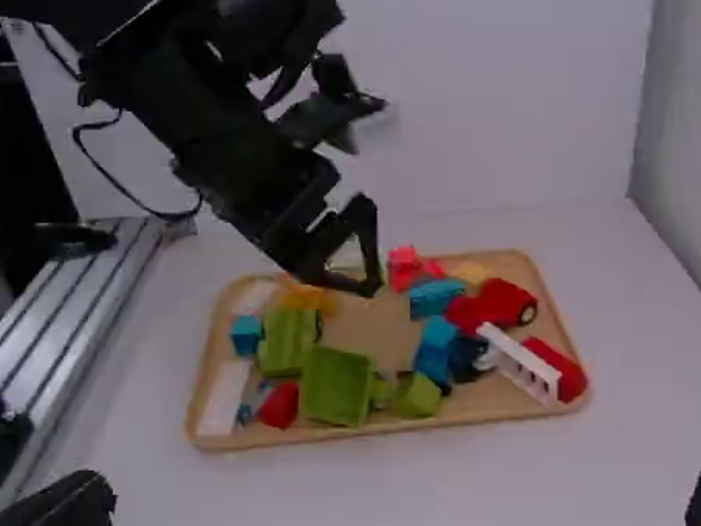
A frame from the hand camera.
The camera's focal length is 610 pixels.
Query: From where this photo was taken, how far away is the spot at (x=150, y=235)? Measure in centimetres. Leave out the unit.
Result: 84.9
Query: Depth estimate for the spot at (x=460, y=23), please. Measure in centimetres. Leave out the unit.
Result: 74.1
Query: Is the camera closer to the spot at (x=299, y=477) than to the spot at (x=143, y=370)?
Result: Yes
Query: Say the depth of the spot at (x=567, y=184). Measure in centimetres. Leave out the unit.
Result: 85.1
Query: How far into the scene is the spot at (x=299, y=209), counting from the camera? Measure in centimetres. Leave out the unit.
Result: 35.9
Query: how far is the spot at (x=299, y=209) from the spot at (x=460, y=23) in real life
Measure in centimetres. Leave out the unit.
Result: 49.2
